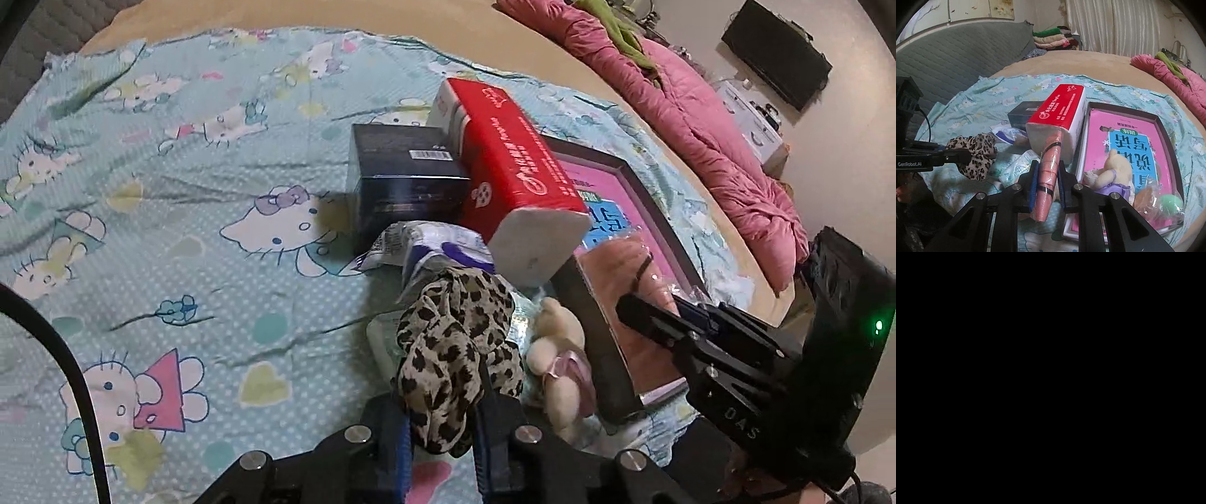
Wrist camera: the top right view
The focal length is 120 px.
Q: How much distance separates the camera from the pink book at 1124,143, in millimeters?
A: Approximately 219 millimeters.
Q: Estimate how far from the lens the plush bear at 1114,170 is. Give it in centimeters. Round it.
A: Approximately 13 centimeters.
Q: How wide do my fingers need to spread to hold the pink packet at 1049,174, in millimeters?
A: Approximately 16 millimeters.
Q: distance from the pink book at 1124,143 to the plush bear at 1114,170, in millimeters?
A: Approximately 125 millimeters.
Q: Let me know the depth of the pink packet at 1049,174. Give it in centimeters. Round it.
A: Approximately 9 centimeters.
